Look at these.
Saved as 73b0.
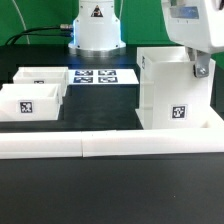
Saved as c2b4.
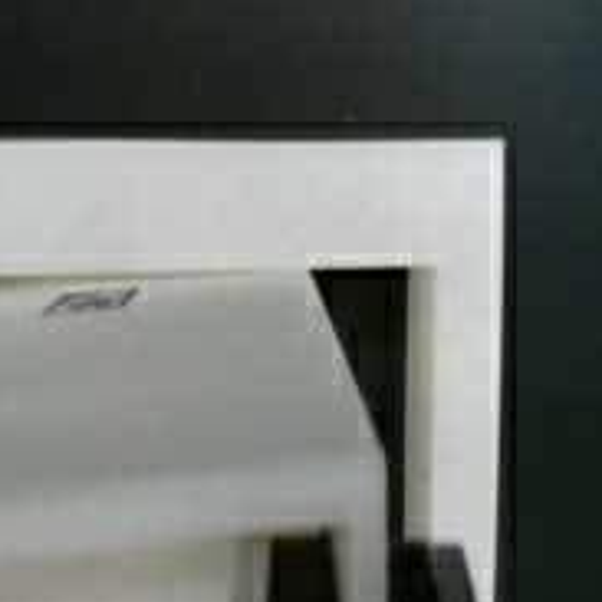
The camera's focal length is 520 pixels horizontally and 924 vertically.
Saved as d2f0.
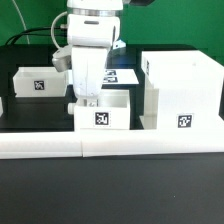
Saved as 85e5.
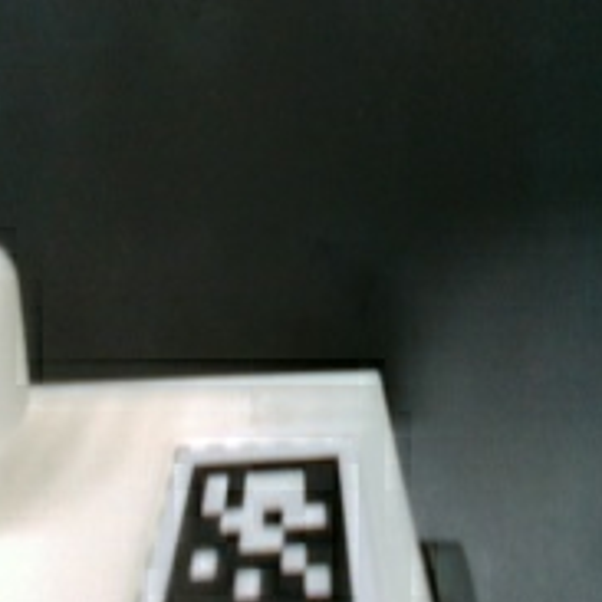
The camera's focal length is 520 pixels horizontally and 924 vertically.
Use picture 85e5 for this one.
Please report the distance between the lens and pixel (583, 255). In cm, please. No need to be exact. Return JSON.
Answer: {"answer_cm": 9}
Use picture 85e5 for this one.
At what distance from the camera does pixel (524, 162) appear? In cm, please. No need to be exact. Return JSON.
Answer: {"answer_cm": 9}
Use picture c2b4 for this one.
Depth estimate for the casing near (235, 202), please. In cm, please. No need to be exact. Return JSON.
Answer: {"answer_cm": 14}
